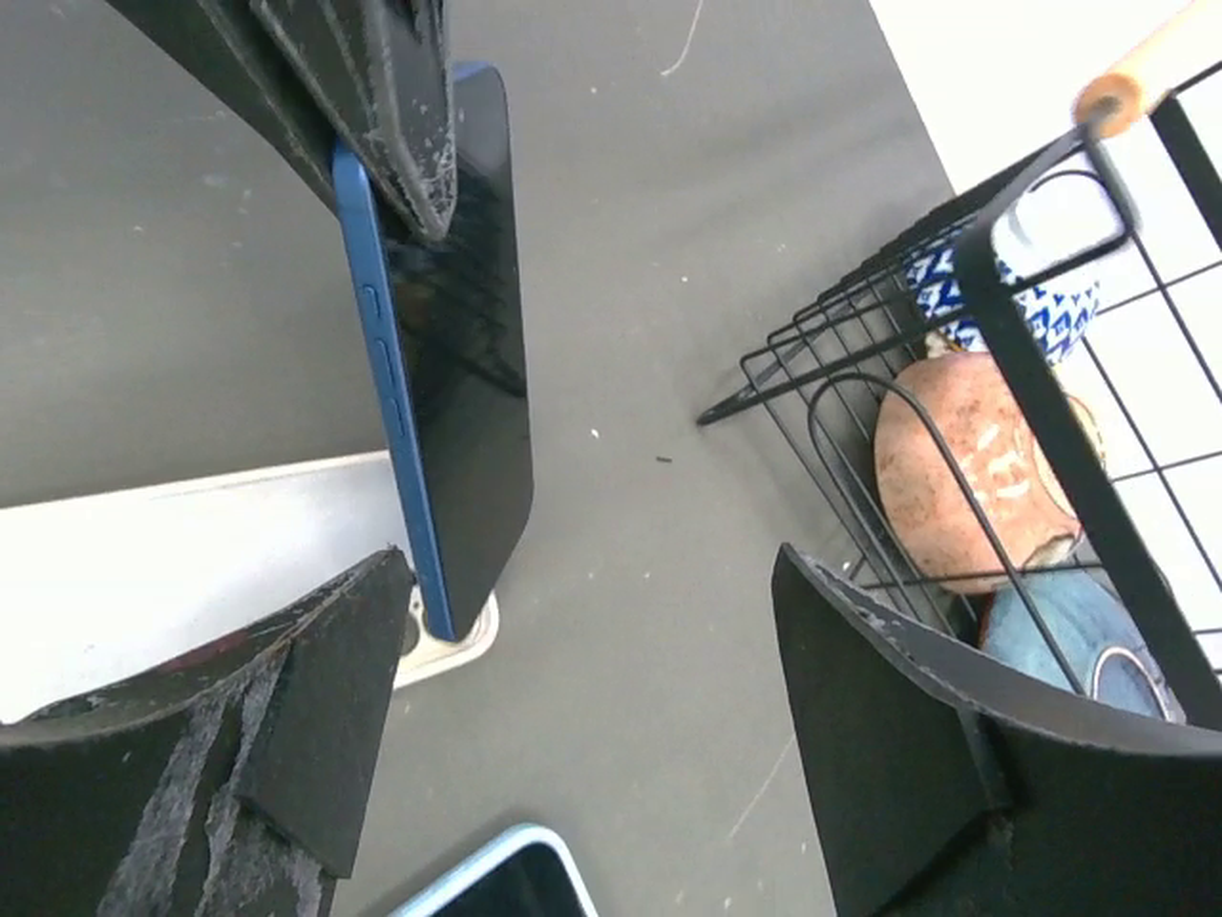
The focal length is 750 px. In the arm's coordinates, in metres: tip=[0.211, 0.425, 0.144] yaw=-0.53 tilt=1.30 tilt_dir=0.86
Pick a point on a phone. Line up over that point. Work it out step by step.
Phone: pixel (524, 877)
Spot straight below the gripper: (455, 615)
Gap right in the image ≈ 0.051 m
Gap up in the image ≈ -0.072 m
Image right, in the arm's axes = (cos(yaw), sin(yaw)) = (cos(-0.53), sin(-0.53)) = (0.863, -0.506)
Image up, in the arm's axes = (-sin(yaw), cos(yaw)) = (0.506, 0.863)
Move = gap right × image right + gap up × image up = 0.051 × (0.863, -0.506) + (-0.072) × (0.506, 0.863) = (0.008, -0.088) m
Target = tip + move = (0.211, 0.425) + (0.008, -0.088) = (0.219, 0.337) m
Distance to move = √(0.008² + (-0.088)²) = 0.088 m
Lined up to begin with (within 0.02 m)? 0.088 ≥ 0.02, so no
